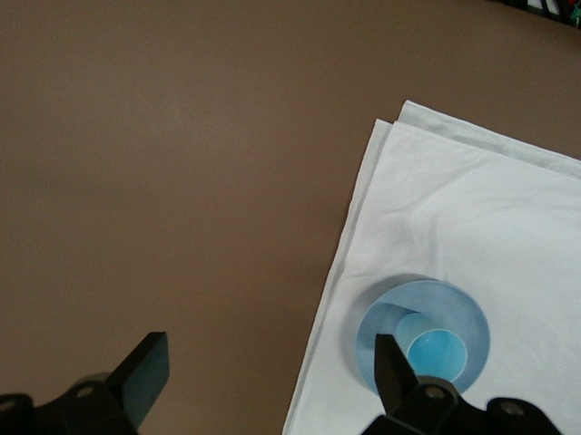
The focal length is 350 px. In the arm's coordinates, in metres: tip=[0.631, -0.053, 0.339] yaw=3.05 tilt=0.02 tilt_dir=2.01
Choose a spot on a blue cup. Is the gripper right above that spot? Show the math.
Blue cup: pixel (434, 351)
Spot straight below the gripper: (284, 239)
Gap right in the image ≈ 0.207 m
Gap up in the image ≈ -0.158 m
Image right, in the arm's axes = (cos(yaw), sin(yaw)) = (cos(3.05), sin(3.05)) = (-0.996, 0.091)
Image up, in the arm's axes = (-sin(yaw), cos(yaw)) = (-0.091, -0.996)
Move = gap right × image right + gap up × image up = 0.207 × (-0.996, 0.091) + (-0.158) × (-0.091, -0.996) = (-0.192, 0.176) m
New position = tip + move = (0.631, -0.053) + (-0.192, 0.176) = (0.439, 0.123) m
Length of the move = √((-0.192)² + 0.176²) = 0.260 m
Lined up (within 0.02 m)? 0.260 ≥ 0.02, so no
